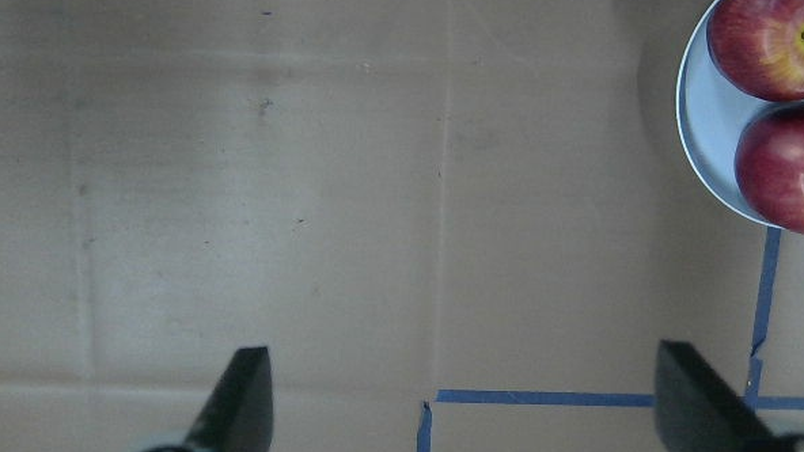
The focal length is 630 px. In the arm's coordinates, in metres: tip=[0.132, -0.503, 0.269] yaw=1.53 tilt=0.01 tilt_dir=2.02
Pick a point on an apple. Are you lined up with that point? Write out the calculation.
Apple: at (777, 29)
Going straight down, the gripper lands at: (429, 180)
Error right in the image ≈ 0.190 m
Error up in the image ≈ 0.092 m
Image right, in the arm's axes = (cos(yaw), sin(yaw)) = (cos(1.53), sin(1.53)) = (0.041, 0.999)
Image up, in the arm's axes = (-sin(yaw), cos(yaw)) = (-0.999, 0.041)
Move = error right · image right + error up · image up = 0.190 · (0.041, 0.999) + 0.092 · (-0.999, 0.041) = (-0.084, 0.194) m
Target = tip + move = (0.132, -0.503) + (-0.084, 0.194) = (0.048, -0.309) m
Length of the move = √((-0.084)² + 0.194²) = 0.211 m
Lined up (within 0.02 m)? 0.211 ≥ 0.02, so no
